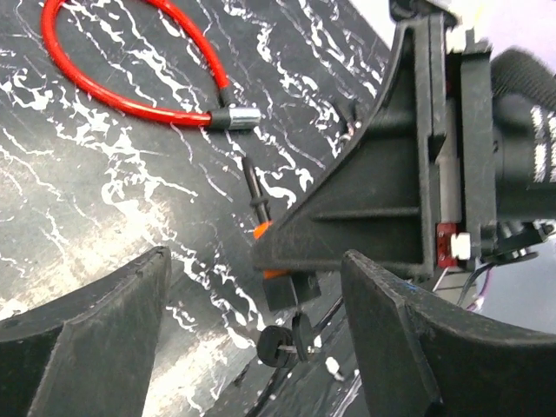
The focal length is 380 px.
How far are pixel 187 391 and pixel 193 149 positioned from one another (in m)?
0.236

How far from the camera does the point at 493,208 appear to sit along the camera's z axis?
0.142m

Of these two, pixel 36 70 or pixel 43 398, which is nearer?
pixel 43 398

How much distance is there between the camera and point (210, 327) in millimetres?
345

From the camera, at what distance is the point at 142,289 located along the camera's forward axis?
0.112 metres

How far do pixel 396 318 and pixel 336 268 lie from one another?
73 millimetres

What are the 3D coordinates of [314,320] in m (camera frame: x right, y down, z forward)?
(0.038, 0.121, 0.407)

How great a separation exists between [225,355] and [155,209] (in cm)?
15.3

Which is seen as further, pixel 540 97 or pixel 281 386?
pixel 281 386

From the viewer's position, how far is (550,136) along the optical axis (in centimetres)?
14.6

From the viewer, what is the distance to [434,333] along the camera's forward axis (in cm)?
7.2

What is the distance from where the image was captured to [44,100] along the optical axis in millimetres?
343

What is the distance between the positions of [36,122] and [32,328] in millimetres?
334

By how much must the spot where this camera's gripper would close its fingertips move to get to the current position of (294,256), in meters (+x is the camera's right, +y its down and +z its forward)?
(0.017, 0.003, 0.023)

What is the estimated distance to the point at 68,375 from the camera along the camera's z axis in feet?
0.225

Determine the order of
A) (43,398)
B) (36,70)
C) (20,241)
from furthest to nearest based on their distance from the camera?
(36,70), (20,241), (43,398)

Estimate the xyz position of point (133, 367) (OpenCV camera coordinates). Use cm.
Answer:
(-4.2, 4.6, 10.5)

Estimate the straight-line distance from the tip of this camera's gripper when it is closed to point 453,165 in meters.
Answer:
0.090

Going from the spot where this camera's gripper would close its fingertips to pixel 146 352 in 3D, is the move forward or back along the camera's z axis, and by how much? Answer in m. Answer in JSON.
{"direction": "back", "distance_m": 0.033}

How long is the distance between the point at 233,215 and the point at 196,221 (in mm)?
41

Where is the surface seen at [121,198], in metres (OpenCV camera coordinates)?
(-0.148, -0.009, 0.346)

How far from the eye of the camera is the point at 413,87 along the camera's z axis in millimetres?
154

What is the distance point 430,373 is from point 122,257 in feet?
1.004

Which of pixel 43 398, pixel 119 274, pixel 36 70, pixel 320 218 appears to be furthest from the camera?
pixel 36 70

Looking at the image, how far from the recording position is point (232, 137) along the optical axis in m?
0.430

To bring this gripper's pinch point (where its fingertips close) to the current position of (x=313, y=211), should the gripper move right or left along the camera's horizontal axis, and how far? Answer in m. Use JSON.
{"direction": "right", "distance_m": 0.025}
